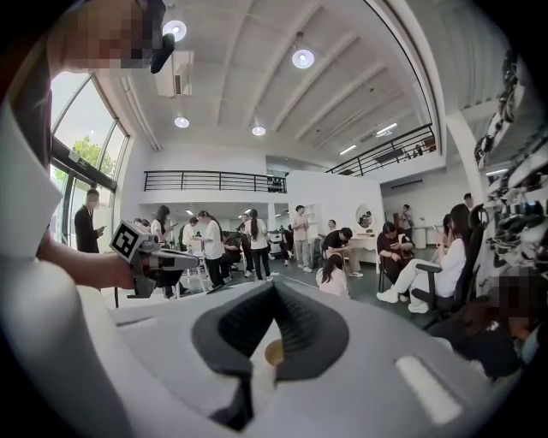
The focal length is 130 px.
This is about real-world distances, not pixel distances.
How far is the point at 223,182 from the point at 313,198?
3883mm

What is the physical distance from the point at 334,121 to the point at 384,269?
7142 mm

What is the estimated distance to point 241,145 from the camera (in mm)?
5881

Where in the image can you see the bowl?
(275,351)

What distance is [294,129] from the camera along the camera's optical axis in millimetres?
6321

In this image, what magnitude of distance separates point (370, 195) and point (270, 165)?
19.234 feet

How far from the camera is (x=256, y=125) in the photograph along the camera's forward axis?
5906mm

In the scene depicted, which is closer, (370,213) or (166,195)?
(370,213)

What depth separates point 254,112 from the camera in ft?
16.568

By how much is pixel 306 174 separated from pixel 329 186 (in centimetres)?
126.7

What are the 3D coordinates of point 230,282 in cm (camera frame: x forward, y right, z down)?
(277.6, -101.1, 151.6)

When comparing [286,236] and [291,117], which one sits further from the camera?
[291,117]

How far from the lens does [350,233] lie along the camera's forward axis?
2.340 m

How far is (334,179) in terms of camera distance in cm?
374.6

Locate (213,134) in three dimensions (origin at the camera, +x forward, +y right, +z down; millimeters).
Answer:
(5379, -2958, -4125)

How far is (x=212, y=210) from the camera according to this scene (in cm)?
610.6

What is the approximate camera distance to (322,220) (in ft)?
13.726
